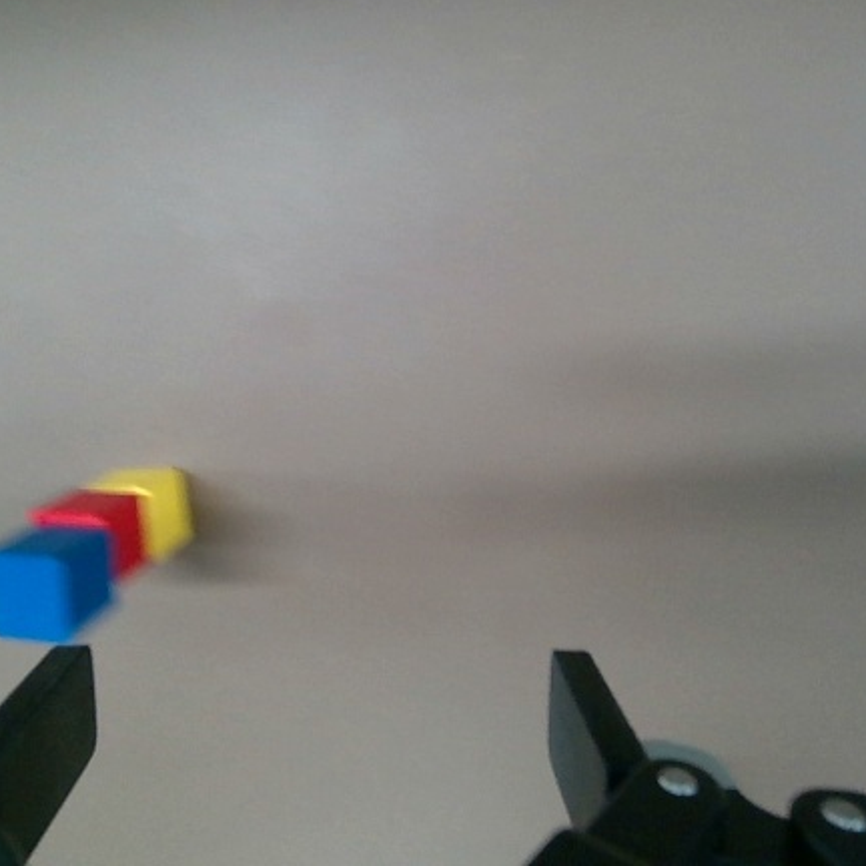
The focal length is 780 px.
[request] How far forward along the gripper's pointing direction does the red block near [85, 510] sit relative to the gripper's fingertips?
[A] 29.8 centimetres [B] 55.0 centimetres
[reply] A
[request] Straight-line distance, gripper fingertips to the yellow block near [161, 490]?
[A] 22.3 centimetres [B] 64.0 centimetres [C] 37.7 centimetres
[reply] C
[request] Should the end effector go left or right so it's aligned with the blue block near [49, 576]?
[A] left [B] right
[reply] A
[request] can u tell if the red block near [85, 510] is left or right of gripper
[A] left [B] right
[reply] A
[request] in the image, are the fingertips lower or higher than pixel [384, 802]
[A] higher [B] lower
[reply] A
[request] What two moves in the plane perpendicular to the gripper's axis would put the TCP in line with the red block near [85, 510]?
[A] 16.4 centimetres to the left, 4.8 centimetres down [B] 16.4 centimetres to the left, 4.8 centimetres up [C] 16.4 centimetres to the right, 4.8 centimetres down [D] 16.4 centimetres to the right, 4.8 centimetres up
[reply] A
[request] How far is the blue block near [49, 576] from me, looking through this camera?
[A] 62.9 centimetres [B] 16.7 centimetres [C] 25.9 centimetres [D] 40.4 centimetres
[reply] D
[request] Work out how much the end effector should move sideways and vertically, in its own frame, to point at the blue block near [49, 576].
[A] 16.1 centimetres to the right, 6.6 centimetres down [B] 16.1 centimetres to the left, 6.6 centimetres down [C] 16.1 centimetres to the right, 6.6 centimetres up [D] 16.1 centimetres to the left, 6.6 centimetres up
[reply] B
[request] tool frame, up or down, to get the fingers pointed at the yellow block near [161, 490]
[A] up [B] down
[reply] B
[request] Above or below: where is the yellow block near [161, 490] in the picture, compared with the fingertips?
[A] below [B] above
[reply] B
